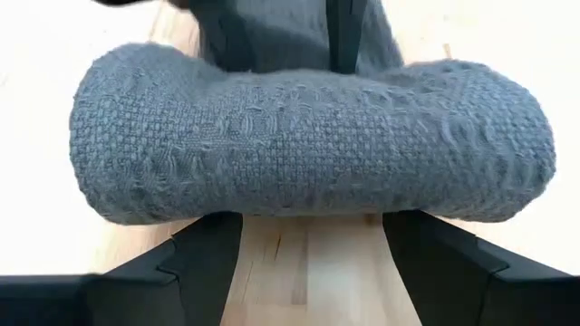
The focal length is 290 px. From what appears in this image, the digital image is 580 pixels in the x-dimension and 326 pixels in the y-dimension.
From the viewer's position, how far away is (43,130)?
153 mm

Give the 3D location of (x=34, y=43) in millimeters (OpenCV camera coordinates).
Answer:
(-163, -77, 185)

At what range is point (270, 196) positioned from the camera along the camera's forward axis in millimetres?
70

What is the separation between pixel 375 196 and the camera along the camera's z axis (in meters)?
0.072

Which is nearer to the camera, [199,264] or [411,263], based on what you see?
[199,264]

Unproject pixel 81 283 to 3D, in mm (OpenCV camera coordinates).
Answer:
(-24, 14, 34)

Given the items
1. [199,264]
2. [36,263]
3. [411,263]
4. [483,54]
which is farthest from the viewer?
[483,54]

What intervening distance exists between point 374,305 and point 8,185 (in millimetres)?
174

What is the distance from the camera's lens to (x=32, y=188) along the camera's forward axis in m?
0.137

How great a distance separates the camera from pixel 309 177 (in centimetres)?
6.8

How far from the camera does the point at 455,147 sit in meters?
0.067

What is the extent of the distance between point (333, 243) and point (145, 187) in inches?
3.25

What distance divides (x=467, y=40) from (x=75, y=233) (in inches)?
9.43

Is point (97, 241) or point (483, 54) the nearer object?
point (97, 241)

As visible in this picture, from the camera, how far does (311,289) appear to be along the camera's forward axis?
116 mm

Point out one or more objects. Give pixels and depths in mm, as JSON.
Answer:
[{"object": "roll", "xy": [308, 136], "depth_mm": 67}]

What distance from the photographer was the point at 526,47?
0.180 metres
